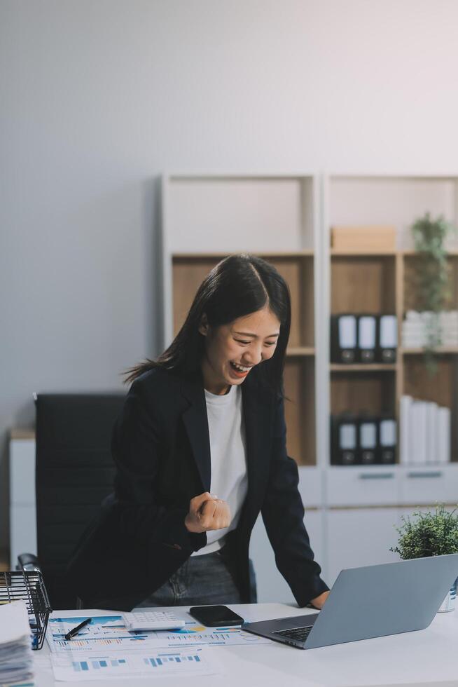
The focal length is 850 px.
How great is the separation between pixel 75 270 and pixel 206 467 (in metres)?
2.48

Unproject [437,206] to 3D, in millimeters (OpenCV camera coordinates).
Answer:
(1097, -721, 4492)

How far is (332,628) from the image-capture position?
166 centimetres

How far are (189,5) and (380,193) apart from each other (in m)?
1.37

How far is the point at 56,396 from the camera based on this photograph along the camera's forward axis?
2643mm

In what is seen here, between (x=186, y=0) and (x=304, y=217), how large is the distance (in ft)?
4.13

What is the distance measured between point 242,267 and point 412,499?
8.27 feet

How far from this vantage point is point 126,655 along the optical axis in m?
1.61

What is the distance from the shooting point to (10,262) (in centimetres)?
425

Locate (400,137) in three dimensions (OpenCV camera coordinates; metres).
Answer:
(0.91, -1.09, 4.52)

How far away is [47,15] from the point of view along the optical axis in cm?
424

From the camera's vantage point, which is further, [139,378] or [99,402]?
[99,402]

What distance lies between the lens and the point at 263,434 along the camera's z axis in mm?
2117

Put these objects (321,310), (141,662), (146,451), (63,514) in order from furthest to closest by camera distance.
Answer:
(321,310) → (63,514) → (146,451) → (141,662)

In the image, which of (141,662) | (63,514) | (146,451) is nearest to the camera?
(141,662)

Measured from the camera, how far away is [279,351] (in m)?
2.14

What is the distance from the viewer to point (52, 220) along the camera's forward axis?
4273 millimetres

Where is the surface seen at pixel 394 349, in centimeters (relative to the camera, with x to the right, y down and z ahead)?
(81, 3, 417)

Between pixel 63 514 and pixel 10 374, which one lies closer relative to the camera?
pixel 63 514

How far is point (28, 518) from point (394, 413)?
71.8 inches

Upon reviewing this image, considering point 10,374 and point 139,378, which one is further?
point 10,374

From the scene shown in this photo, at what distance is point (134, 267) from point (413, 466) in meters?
1.71

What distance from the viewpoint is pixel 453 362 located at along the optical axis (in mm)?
4480
